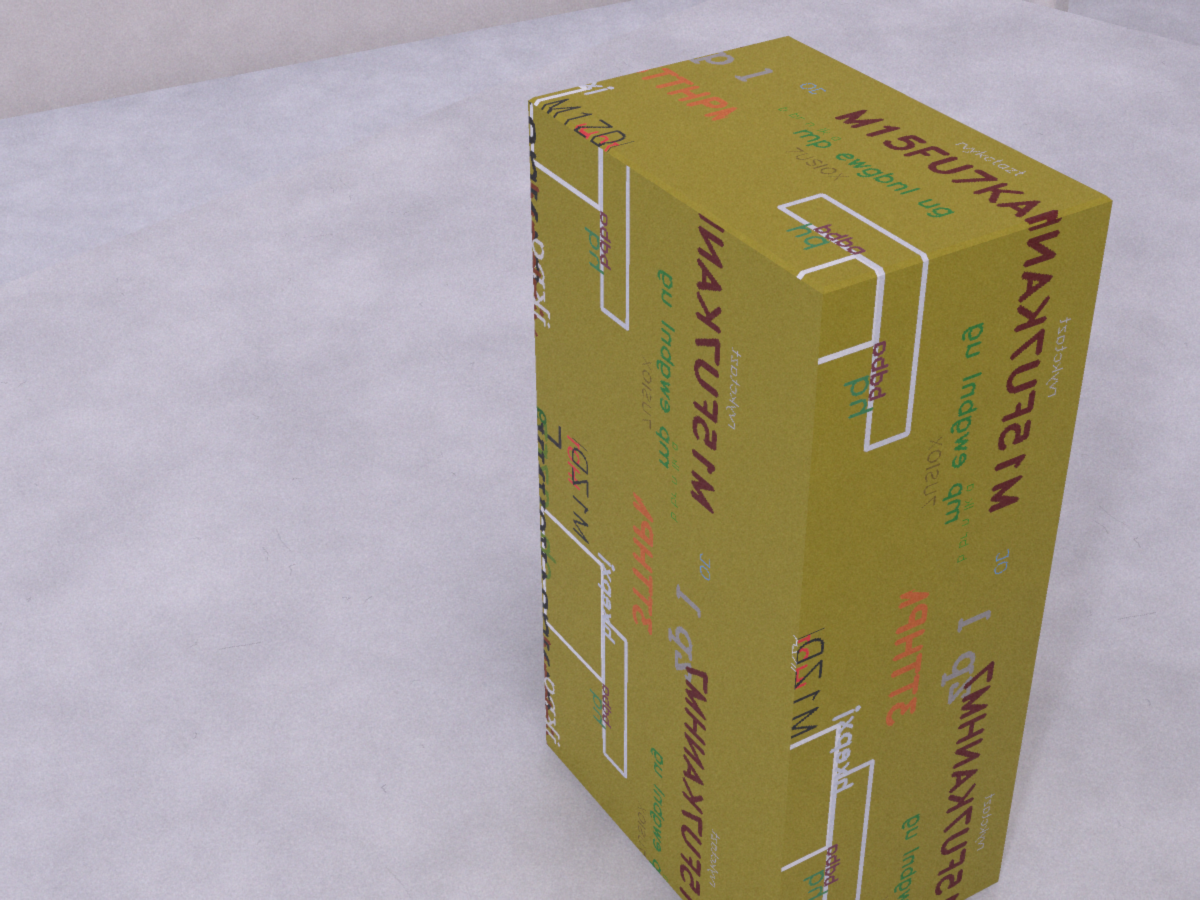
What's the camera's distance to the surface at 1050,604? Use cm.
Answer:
47.7 centimeters
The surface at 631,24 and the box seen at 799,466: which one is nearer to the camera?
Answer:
the box seen at 799,466
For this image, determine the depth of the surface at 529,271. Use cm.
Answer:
63.5 centimeters
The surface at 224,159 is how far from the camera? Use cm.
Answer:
220.0 centimeters
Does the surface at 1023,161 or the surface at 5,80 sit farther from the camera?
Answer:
the surface at 5,80
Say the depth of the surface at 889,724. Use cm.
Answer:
34.2 centimeters
